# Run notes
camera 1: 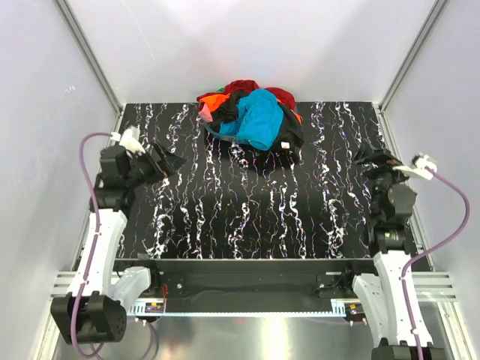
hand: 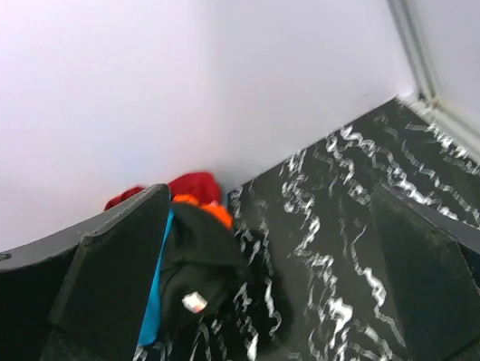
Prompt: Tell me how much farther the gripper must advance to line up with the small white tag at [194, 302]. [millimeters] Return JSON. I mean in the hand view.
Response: {"value_mm": 57}

